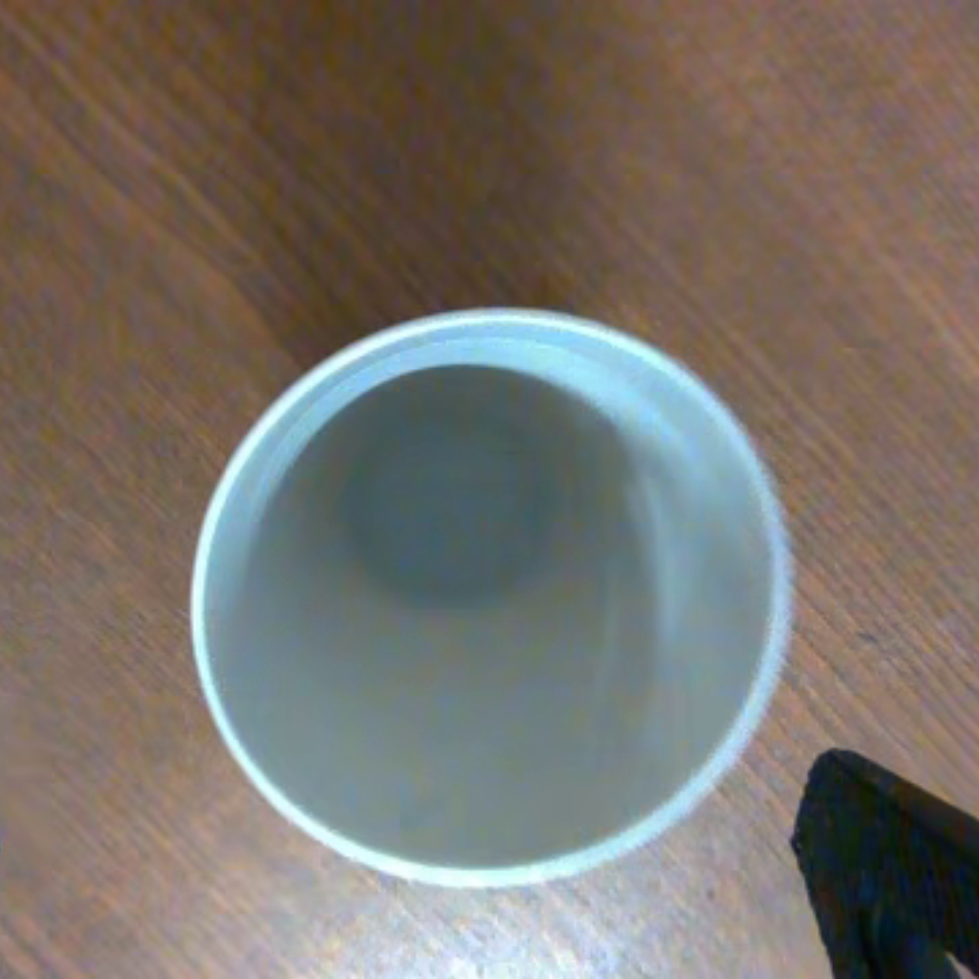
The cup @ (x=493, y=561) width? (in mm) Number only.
75
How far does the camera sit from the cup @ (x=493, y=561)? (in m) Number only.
0.200
